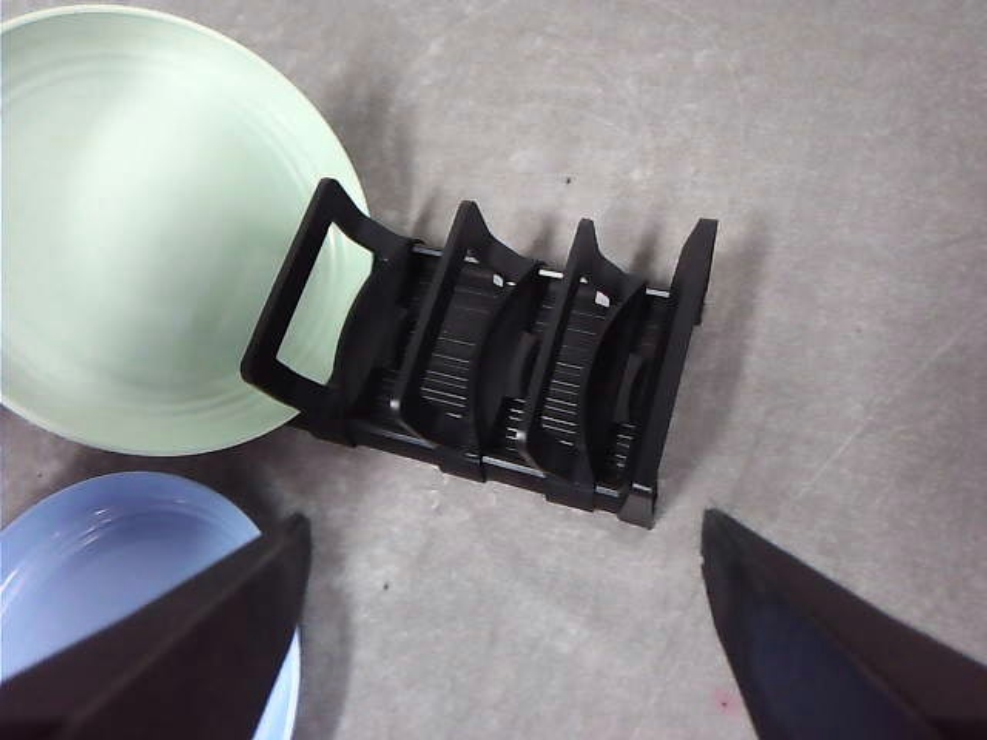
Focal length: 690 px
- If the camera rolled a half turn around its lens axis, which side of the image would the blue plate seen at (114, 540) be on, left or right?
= right
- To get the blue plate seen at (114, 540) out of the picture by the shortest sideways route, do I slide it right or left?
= left
